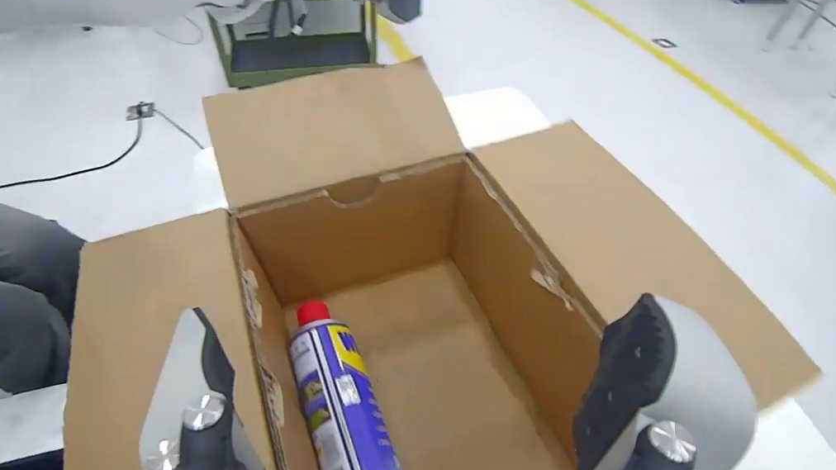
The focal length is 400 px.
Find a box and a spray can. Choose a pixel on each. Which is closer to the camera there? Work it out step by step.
Box: pixel (475, 277), depth: about 45.7 cm
Spray can: pixel (343, 415), depth: about 33.1 cm
Depths: 33.1 < 45.7
Closer to the camera: spray can
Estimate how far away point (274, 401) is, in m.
0.253
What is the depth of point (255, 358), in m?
0.265
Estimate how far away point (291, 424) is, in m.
0.284
